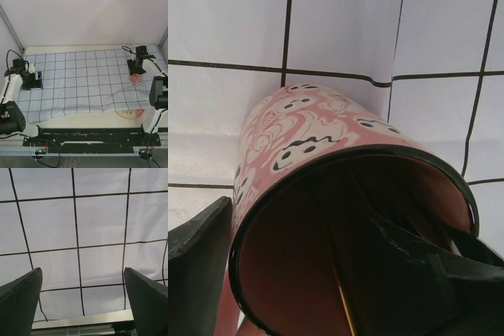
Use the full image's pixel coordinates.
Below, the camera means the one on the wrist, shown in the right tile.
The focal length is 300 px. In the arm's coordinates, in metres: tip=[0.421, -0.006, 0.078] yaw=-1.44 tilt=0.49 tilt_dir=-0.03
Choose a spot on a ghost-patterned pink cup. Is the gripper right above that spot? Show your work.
Ghost-patterned pink cup: pixel (294, 140)
Spot straight below the gripper: (280, 154)
Gap right in the picture ≈ 0.000 m
Gap up in the picture ≈ 0.038 m
Picture right, in the arm's axes = (cos(yaw), sin(yaw)) = (cos(-1.44), sin(-1.44)) = (0.130, -0.991)
Picture up, in the arm's axes = (-sin(yaw), cos(yaw)) = (0.991, 0.130)
Move = gap right × picture right + gap up × picture up = 0.000 × (0.130, -0.991) + 0.038 × (0.991, 0.130) = (0.038, 0.005) m
New position = tip + move = (0.421, -0.006) + (0.038, 0.005) = (0.459, -0.001) m
Distance to move = √(0.038² + 0.005²) = 0.038 m
Lined up (within 0.02 m)? 0.038 ≥ 0.02, so no
